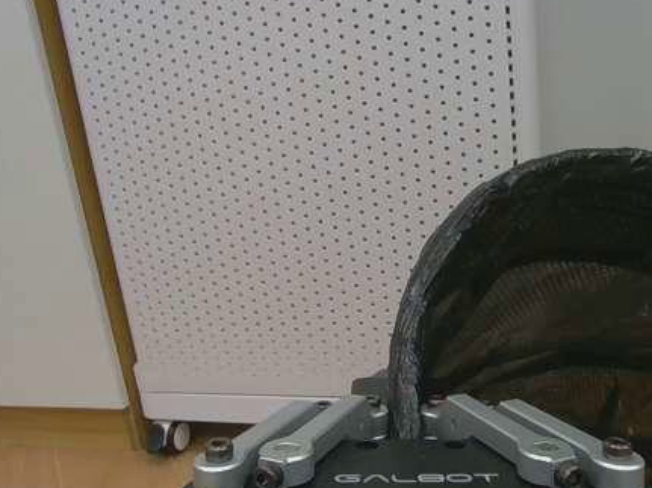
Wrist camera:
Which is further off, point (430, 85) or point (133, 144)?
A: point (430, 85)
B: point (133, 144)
B
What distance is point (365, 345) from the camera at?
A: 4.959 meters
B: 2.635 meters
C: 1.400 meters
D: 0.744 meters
D
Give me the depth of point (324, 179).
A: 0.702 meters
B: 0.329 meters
A
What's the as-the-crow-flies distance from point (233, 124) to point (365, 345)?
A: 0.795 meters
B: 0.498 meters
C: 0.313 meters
C
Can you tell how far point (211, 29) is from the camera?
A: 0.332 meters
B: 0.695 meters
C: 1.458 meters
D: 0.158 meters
B
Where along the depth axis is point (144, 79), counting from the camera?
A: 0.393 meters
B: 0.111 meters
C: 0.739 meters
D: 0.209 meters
C
